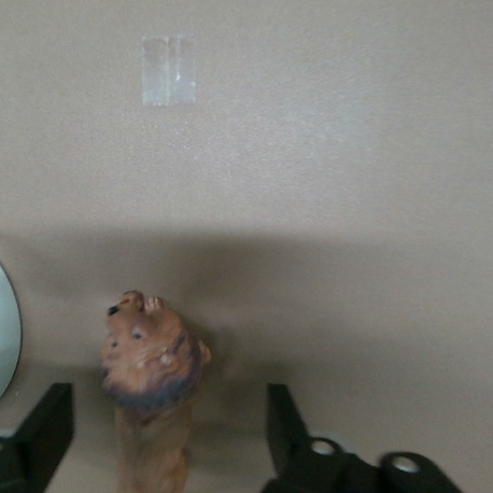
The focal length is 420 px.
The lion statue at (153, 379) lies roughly 0.047 m from the fingertips.
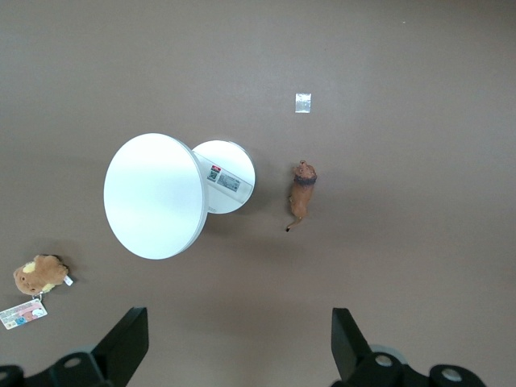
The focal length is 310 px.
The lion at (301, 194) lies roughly 0.324 m from the fingertips.
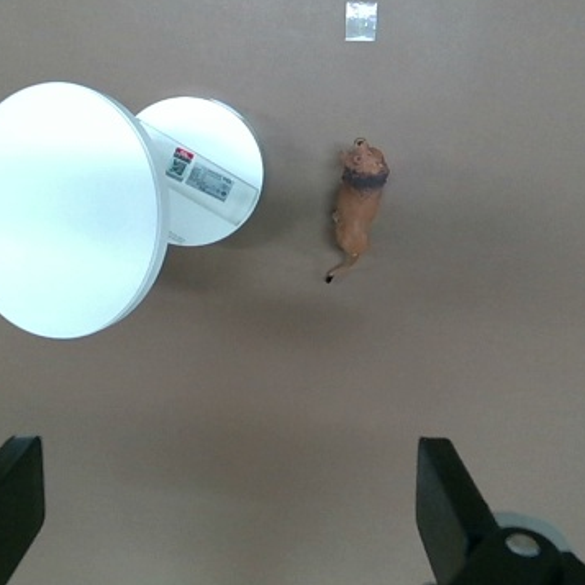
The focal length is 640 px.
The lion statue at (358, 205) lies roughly 0.324 m from the fingertips.
